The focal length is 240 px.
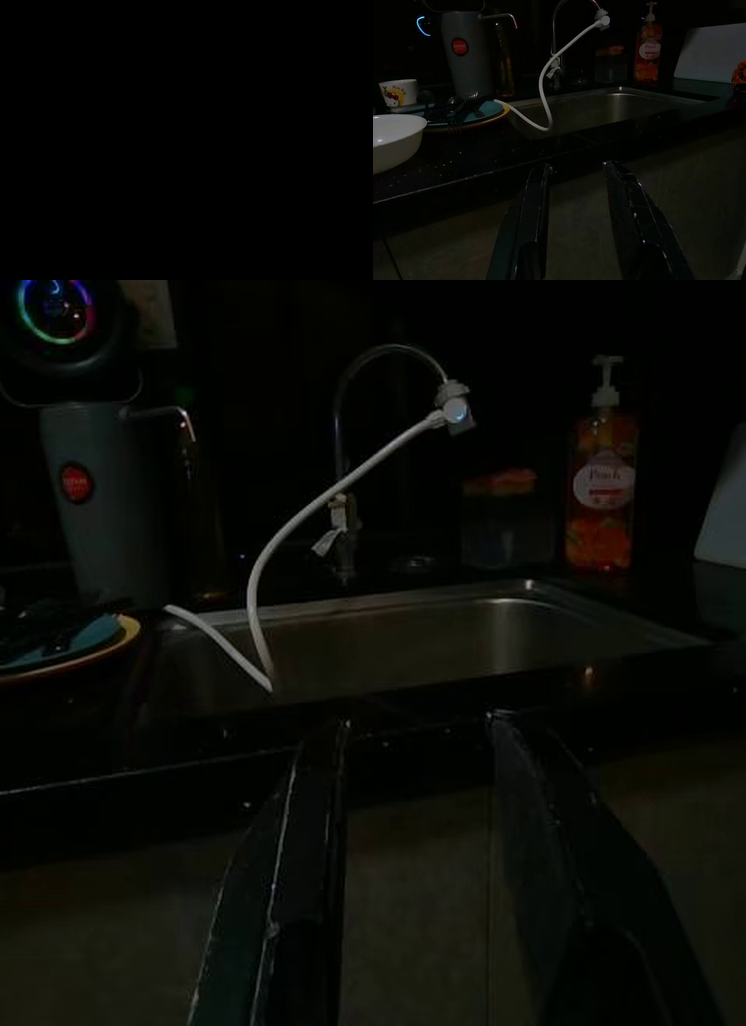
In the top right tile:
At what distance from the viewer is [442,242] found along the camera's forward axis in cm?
32.4

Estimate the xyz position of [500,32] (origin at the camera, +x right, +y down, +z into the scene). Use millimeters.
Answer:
(-167, -313, 699)

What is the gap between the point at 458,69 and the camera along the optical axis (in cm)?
64.3

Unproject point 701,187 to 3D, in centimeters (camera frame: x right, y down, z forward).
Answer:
(37.3, 12.7, 60.1)

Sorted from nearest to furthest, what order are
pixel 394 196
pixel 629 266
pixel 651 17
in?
1. pixel 629 266
2. pixel 394 196
3. pixel 651 17

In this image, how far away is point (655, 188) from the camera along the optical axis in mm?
506

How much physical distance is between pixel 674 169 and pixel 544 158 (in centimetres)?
33.5

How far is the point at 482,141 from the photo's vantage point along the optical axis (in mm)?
401

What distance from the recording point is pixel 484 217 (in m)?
0.339

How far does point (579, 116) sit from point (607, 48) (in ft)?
0.912

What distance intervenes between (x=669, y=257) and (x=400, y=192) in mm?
289

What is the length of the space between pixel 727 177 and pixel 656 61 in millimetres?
467

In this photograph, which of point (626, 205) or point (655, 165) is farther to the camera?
point (655, 165)

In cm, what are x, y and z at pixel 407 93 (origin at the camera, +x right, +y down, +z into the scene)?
(-37.4, -11.2, 59.2)

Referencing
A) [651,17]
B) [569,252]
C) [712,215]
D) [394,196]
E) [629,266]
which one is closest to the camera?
[629,266]

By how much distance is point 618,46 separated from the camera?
0.890 meters

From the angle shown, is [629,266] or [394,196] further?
[394,196]

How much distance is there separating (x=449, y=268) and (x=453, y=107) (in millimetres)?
312

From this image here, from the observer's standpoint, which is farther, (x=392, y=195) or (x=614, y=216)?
(x=392, y=195)

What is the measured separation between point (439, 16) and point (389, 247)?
1.784ft

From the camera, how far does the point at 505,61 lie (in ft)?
2.393

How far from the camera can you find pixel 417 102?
61.0cm

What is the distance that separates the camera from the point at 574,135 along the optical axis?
404mm
